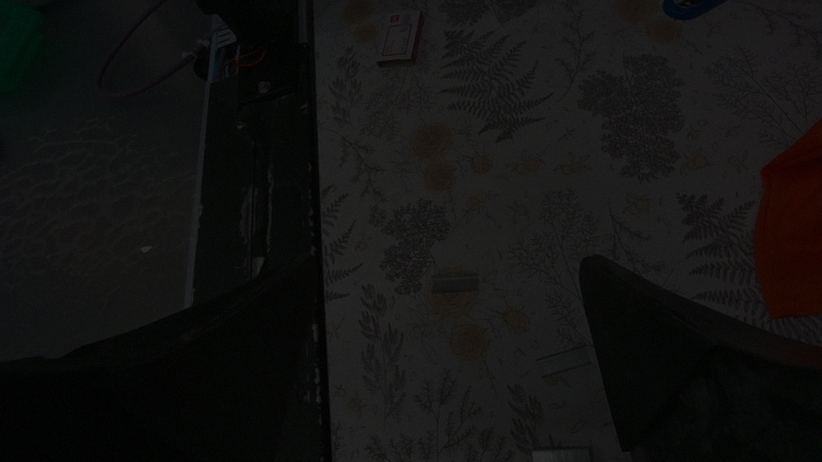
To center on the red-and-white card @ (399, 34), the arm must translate left.
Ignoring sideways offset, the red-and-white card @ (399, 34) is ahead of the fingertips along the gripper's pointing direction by 37 centimetres.
